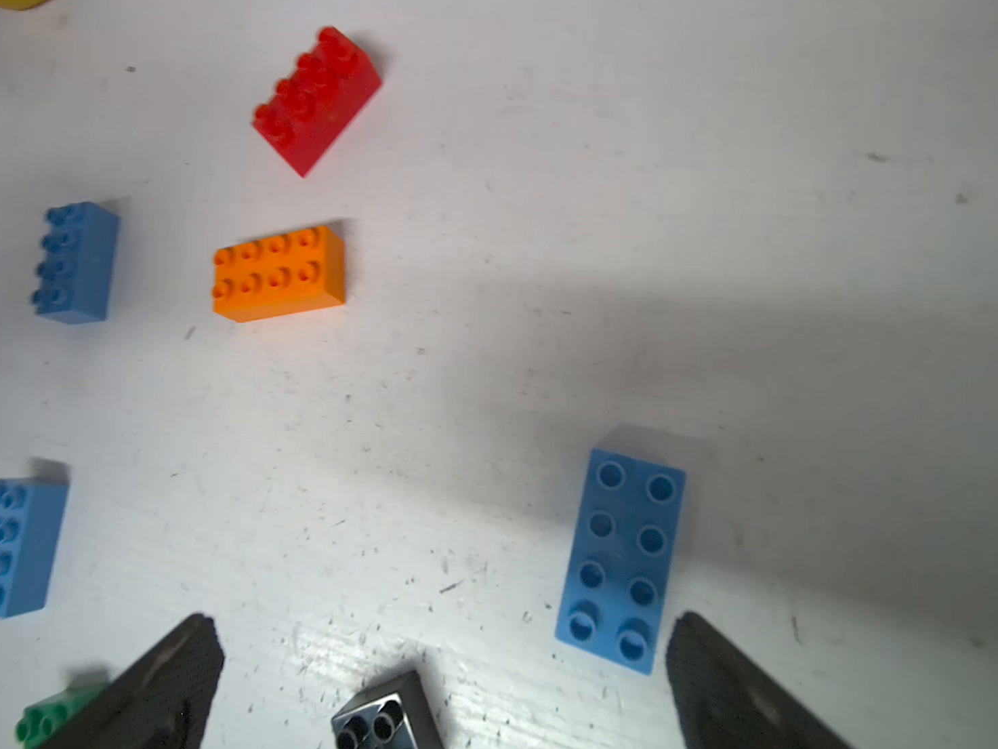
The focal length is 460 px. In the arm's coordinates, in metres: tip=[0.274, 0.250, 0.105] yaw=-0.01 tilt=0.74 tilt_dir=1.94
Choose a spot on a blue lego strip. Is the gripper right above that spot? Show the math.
Blue lego strip: at (611, 609)
Where the gripper would land: (521, 564)
Gap right in the picture ~ 0.033 m
Gap up in the picture ~ -0.009 m
Picture right, in the arm's axes = (cos(yaw), sin(yaw)) = (cos(-0.01), sin(-0.01)) = (1.000, -0.010)
Picture up, in the arm's axes = (-sin(yaw), cos(yaw)) = (0.010, 1.000)
Move = gap right * picture right + gap up * picture up = 0.033 * (1.000, -0.010) + (-0.009) * (0.010, 1.000) = (0.033, -0.009) m
New position = tip + move = (0.274, 0.250) + (0.033, -0.009) = (0.307, 0.241) m
Distance to move = sqrt(0.033**2 + (-0.009)**2) = 0.034 m
Lined up (within 0.02 m)? 0.034 >= 0.02, so no
